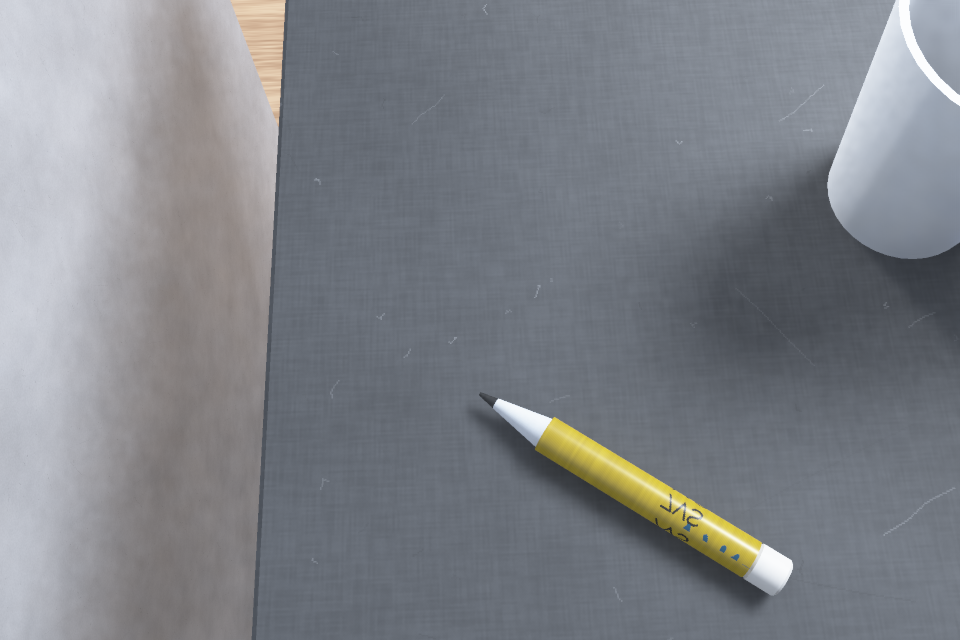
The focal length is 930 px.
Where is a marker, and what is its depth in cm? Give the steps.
Position in the image: (650, 497)
Opposite edges: (479, 394), (786, 581)
Size in pixels = √((786 - 479)² + (581 - 394)²) = 359 px
True size ≈ 12.0 cm
Distance from the camera = focal length · true size / size in pixels = 930 · 12.0 / 359 = 31.1 cm
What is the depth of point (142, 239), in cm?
61.9
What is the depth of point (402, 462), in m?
0.333
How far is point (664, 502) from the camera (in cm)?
31.3
